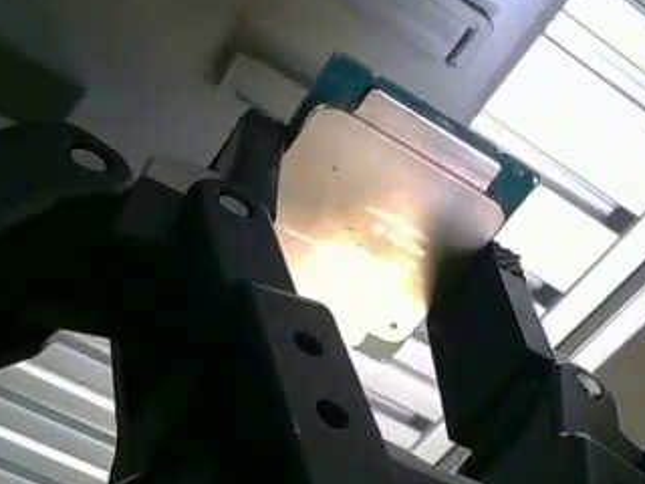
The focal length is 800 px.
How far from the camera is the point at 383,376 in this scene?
32.0 cm

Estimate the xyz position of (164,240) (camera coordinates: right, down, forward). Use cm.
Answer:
(-2.1, 0.0, 10.5)

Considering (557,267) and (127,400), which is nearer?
(127,400)

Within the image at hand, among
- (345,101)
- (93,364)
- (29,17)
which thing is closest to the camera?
(345,101)

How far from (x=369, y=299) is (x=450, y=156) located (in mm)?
33

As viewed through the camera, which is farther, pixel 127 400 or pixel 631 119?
pixel 631 119

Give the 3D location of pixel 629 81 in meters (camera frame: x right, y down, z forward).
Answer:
(0.100, -0.052, 0.255)

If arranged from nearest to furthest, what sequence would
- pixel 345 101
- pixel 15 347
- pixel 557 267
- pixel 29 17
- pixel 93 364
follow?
pixel 15 347 < pixel 345 101 < pixel 29 17 < pixel 557 267 < pixel 93 364

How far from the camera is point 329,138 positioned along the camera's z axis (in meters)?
0.14

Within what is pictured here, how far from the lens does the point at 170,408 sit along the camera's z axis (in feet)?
0.30

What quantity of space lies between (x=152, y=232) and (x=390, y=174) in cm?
4.9

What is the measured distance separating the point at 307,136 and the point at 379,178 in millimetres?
15

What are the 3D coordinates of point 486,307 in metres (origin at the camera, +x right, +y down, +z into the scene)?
(0.029, 0.012, 0.141)

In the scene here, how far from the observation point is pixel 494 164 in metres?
0.14

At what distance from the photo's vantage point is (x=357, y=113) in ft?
0.44

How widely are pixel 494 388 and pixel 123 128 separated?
0.17 m

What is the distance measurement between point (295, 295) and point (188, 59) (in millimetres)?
167

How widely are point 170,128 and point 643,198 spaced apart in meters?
0.17

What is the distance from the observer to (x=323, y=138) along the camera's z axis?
0.14 m

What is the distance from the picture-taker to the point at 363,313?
0.507 feet

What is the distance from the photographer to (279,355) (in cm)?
8.1

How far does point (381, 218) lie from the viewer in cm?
14.4

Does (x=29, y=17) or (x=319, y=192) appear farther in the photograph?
(x=29, y=17)
